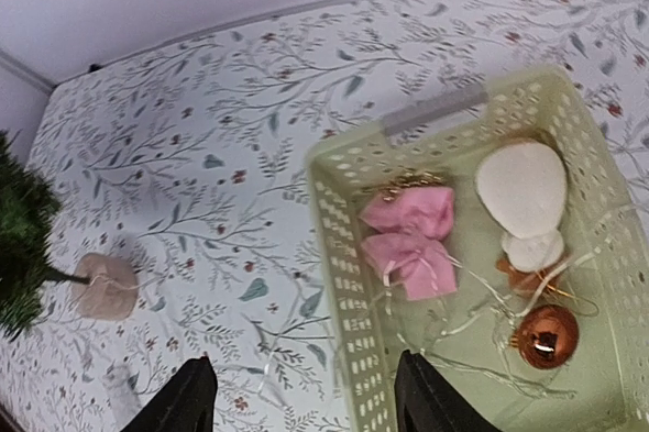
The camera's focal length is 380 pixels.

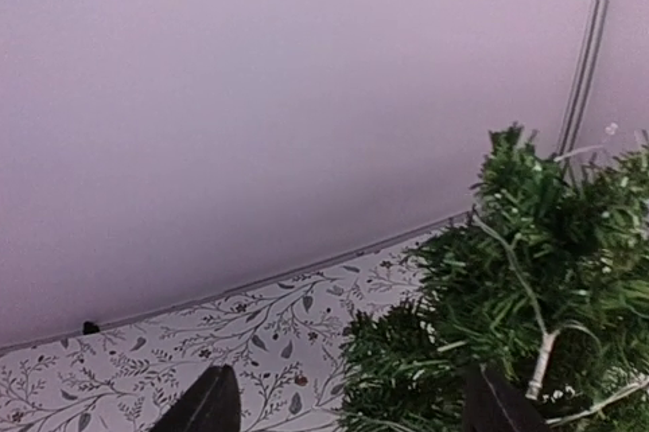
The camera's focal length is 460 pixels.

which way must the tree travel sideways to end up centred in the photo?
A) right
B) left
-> B) left
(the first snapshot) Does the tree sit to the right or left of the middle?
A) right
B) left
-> B) left
